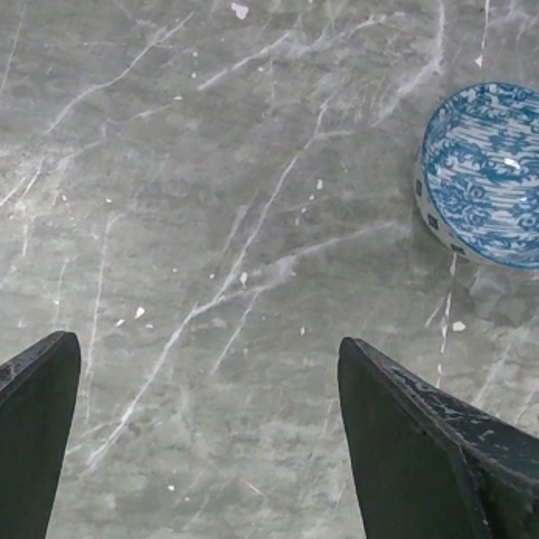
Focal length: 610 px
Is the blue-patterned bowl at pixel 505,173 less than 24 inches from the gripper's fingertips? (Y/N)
Y
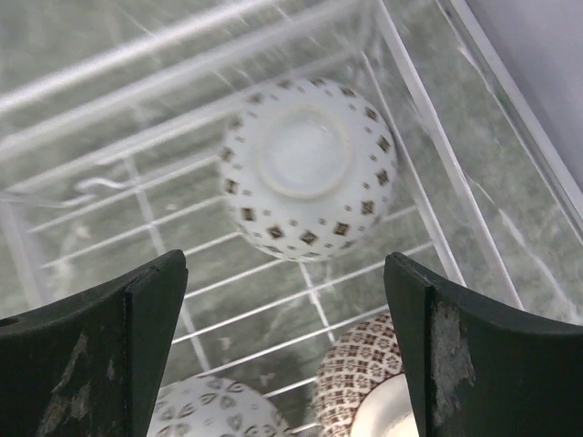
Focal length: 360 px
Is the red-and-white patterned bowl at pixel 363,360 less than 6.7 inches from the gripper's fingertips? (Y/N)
Y
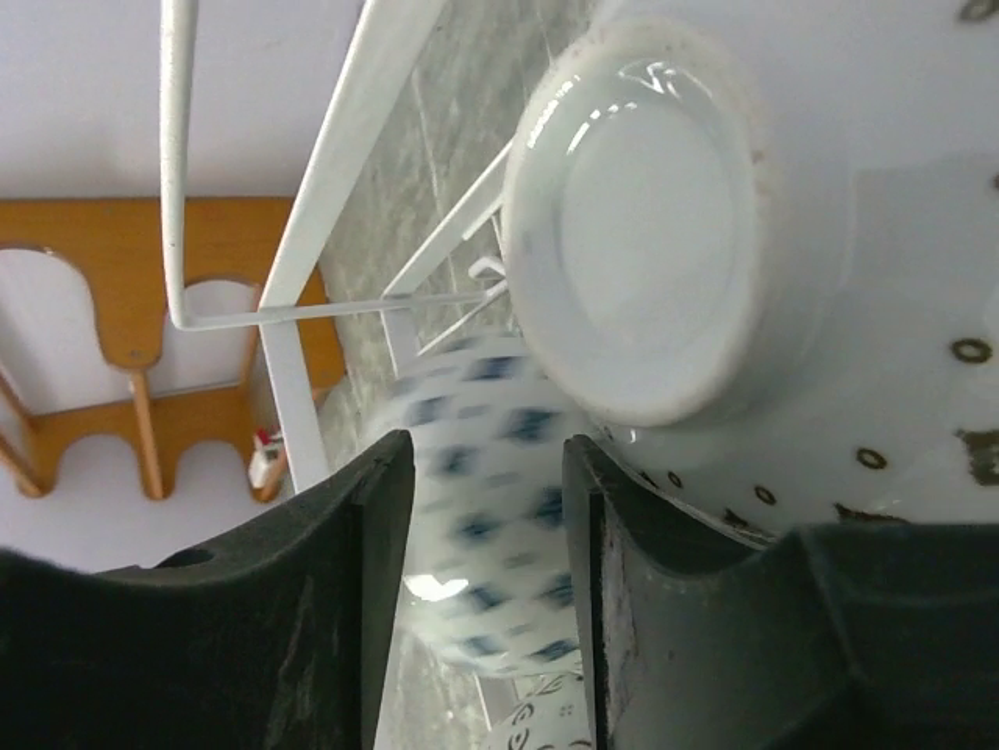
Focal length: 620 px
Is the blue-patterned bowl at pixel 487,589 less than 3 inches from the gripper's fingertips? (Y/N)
Y
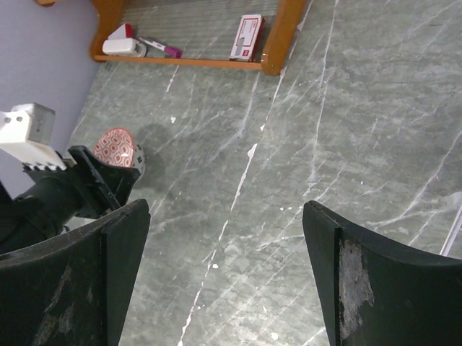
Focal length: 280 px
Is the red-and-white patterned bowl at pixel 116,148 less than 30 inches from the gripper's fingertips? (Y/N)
Y
